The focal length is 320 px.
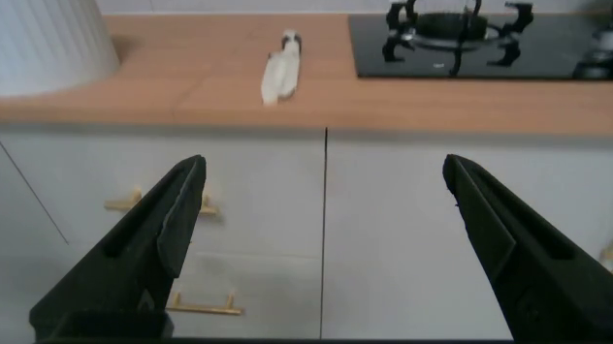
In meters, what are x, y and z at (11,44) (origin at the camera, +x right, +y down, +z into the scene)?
(-0.321, -0.139, 0.338)

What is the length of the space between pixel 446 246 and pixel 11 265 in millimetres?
703

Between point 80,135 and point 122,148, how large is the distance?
44 mm

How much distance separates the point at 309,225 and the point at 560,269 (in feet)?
1.13

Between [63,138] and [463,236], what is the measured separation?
496mm

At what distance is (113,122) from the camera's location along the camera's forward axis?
319mm

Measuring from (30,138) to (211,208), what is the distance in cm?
21.2

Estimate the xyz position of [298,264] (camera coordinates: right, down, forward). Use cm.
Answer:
(-1.2, 13.7, 47.0)

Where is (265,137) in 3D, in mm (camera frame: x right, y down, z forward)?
(-43, -36, 326)

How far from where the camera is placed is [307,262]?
0.47m

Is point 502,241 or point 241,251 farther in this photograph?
point 241,251

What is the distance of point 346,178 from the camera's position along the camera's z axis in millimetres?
357

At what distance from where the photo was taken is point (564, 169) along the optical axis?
0.34m

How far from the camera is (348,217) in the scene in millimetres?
399

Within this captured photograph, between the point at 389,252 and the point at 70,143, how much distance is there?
417 millimetres

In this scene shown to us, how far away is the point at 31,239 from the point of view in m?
0.47

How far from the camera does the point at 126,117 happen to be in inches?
12.39

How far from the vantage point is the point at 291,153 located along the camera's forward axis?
1.109 ft

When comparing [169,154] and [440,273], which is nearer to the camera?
[169,154]

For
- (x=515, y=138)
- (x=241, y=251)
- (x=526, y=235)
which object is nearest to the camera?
(x=526, y=235)

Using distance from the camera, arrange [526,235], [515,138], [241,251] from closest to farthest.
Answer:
[526,235] < [515,138] < [241,251]

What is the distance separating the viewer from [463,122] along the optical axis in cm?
29.3

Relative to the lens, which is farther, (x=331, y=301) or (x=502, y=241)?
(x=331, y=301)
